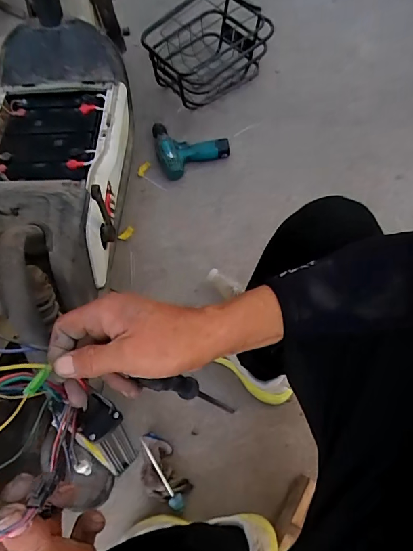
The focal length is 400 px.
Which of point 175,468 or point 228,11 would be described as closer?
point 175,468

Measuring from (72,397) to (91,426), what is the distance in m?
0.070

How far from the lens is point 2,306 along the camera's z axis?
0.450 metres

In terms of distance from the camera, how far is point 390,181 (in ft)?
3.594

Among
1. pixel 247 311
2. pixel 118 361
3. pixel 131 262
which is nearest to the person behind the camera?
pixel 118 361

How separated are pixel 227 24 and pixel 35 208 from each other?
811 millimetres

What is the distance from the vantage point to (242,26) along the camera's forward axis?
3.588ft

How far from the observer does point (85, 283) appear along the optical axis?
2.121 ft

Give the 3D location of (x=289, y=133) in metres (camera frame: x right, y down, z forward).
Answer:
(0.231, -0.395, 1.127)

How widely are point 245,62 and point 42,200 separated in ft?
2.552

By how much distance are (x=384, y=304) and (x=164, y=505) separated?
0.625m

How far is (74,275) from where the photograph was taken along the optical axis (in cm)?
61.9

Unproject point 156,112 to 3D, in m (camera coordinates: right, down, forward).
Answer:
(-0.144, -0.474, 1.174)

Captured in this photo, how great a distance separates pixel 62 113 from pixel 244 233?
0.492 metres

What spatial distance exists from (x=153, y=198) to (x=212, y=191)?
6.16 inches

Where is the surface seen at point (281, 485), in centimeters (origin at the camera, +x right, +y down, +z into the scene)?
(14.2, 39.9, 76.9)

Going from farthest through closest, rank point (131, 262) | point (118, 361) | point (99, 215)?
1. point (131, 262)
2. point (99, 215)
3. point (118, 361)

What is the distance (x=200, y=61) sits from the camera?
113.7cm

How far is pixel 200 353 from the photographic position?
0.305 m

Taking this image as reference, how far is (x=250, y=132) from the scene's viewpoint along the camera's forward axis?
1.133m

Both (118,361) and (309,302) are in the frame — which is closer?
(118,361)

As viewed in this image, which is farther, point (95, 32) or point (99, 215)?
point (95, 32)

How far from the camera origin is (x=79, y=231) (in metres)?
0.639
